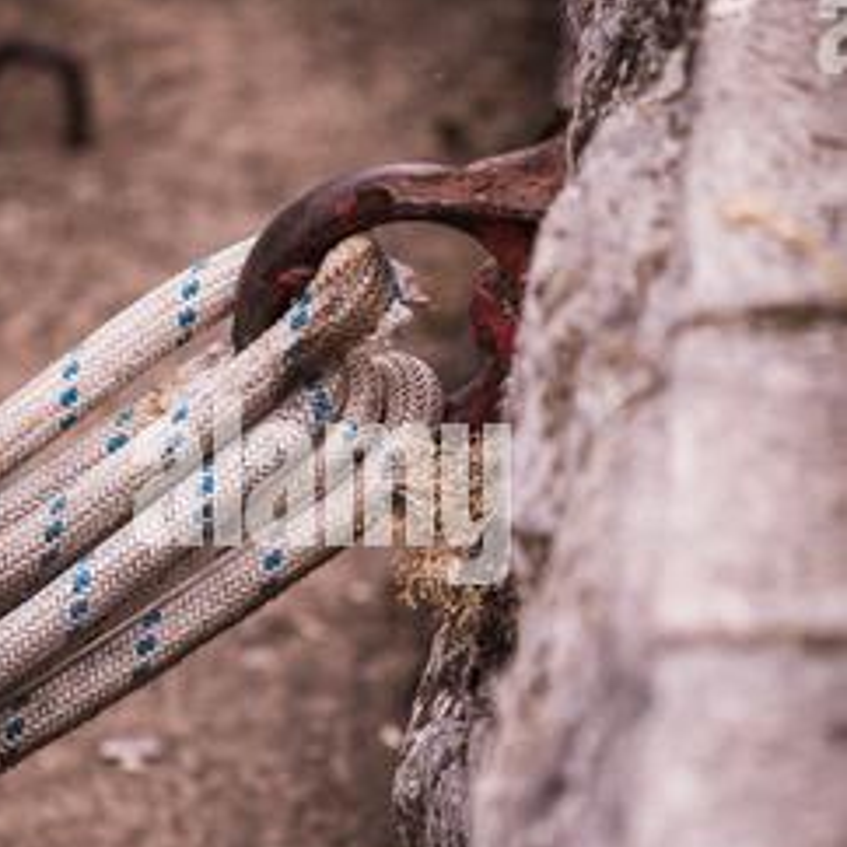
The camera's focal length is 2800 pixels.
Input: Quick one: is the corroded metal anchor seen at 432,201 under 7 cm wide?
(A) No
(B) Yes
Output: A
